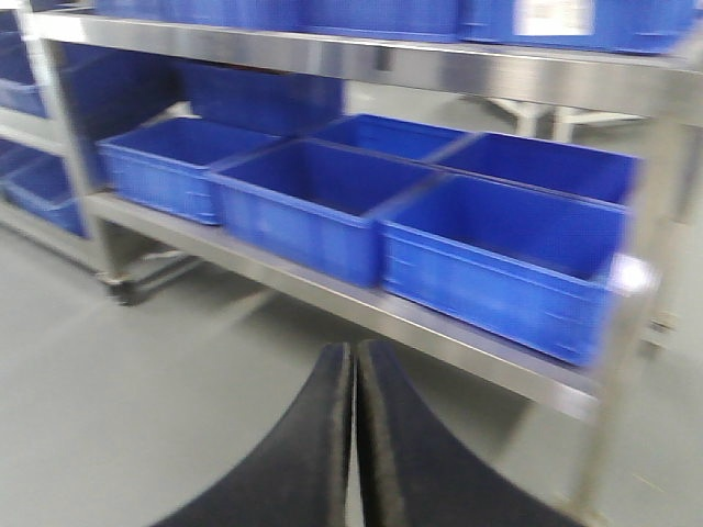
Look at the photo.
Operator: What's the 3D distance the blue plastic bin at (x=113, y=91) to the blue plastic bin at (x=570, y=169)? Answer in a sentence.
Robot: I get 132.4cm.
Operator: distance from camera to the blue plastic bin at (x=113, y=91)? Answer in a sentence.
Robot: It's roughly 164.1cm from the lens.
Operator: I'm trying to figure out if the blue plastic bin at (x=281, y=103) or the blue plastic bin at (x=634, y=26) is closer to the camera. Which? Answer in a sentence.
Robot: It's the blue plastic bin at (x=634, y=26).
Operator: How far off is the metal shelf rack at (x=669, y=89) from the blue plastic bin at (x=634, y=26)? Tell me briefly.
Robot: Around 21.3cm, point to point.
